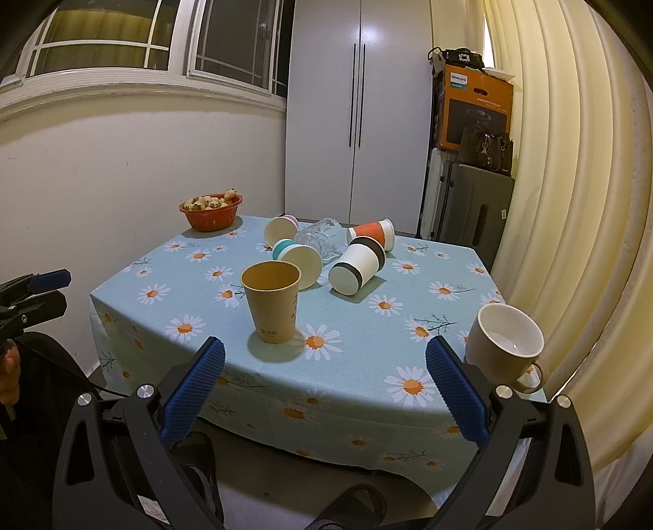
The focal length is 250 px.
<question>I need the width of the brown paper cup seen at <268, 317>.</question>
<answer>roughly 5.7cm</answer>
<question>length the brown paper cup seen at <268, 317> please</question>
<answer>roughly 10.2cm</answer>
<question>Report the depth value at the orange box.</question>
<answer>roughly 96.3cm</answer>
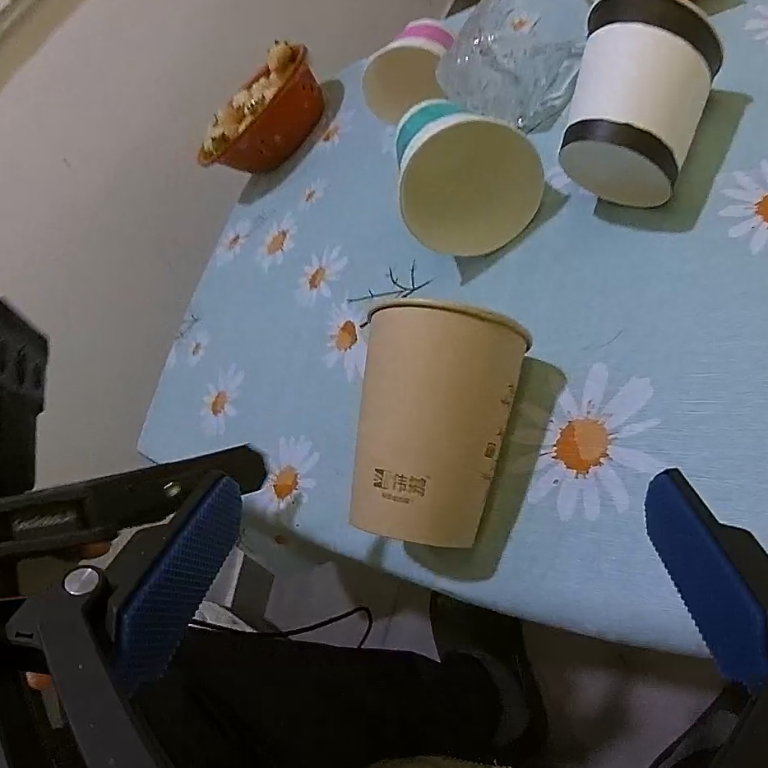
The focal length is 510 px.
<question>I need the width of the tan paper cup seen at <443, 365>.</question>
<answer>roughly 5.6cm</answer>
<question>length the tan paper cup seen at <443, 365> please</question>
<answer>roughly 8.8cm</answer>
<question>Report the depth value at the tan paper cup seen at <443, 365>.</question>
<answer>roughly 18.0cm</answer>
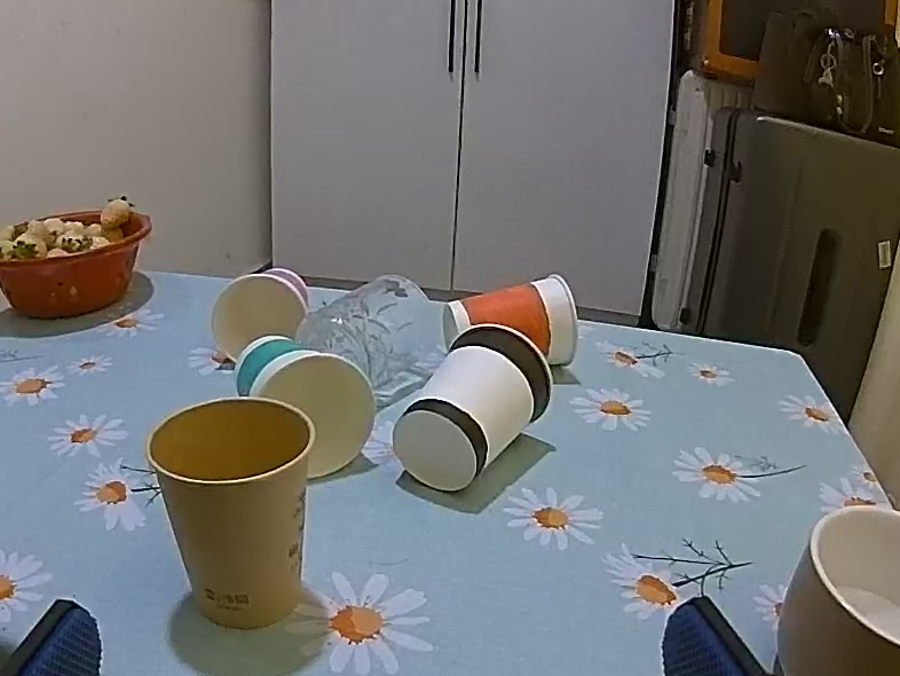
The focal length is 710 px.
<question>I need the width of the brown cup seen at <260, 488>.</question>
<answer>roughly 5.6cm</answer>
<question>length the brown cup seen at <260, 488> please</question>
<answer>roughly 10.4cm</answer>
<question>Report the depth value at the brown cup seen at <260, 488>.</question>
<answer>roughly 26.3cm</answer>
